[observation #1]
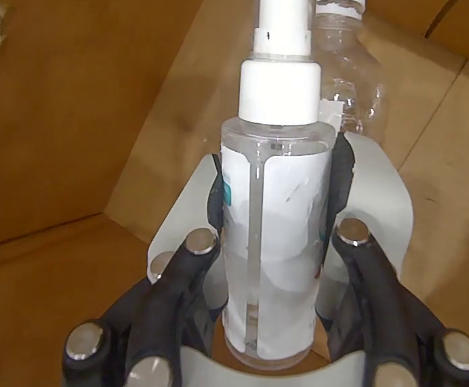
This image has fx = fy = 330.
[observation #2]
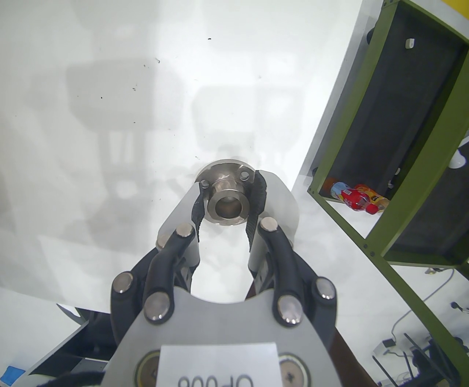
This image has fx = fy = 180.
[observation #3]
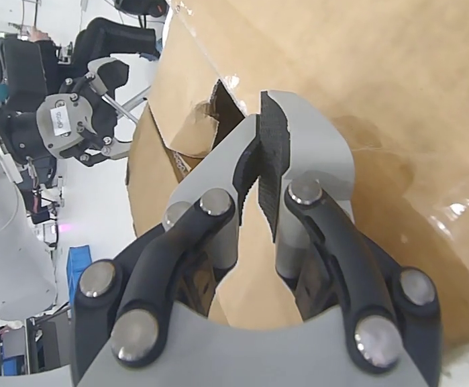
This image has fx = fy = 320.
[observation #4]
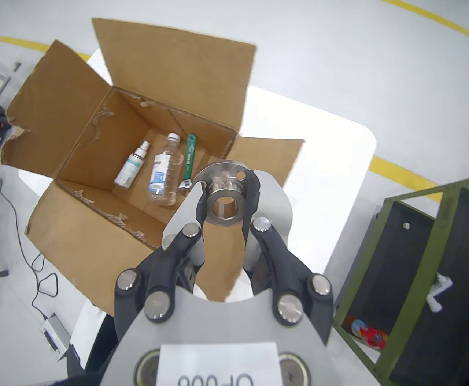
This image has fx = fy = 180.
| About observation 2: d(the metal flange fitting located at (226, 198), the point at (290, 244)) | 0.051 meters |
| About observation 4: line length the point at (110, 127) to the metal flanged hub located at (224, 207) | 0.403 meters |
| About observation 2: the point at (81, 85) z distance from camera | 0.108 meters |
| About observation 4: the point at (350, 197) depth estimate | 0.390 meters |
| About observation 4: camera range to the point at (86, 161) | 0.387 meters |
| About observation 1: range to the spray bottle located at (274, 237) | 0.109 meters |
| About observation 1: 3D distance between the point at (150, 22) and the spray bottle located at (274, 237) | 0.159 meters |
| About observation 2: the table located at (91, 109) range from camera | 0.115 meters |
